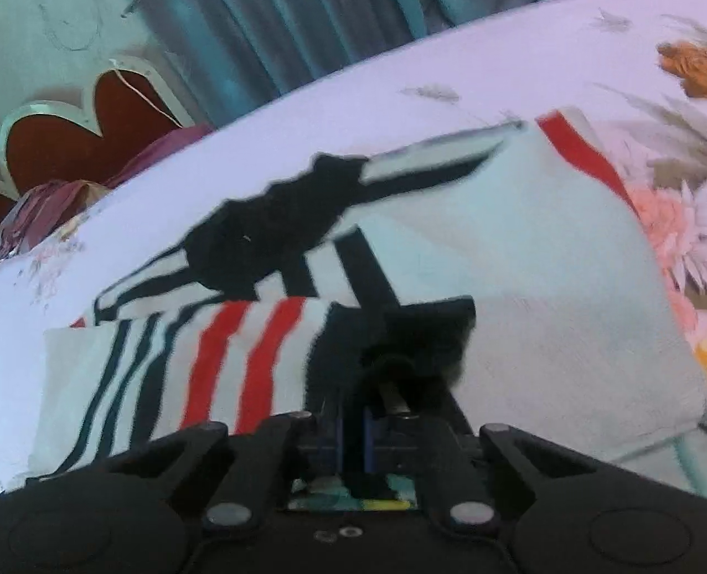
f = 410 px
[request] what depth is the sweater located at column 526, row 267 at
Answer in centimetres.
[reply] 18 centimetres
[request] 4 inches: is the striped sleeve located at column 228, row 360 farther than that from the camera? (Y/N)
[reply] Y
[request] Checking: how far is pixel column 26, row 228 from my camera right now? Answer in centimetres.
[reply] 112 centimetres
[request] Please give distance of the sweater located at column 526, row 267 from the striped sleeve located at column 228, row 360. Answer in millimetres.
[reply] 153 millimetres
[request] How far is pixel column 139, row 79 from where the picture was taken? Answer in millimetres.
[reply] 1316 millimetres
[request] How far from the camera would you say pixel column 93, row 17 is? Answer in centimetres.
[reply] 110 centimetres
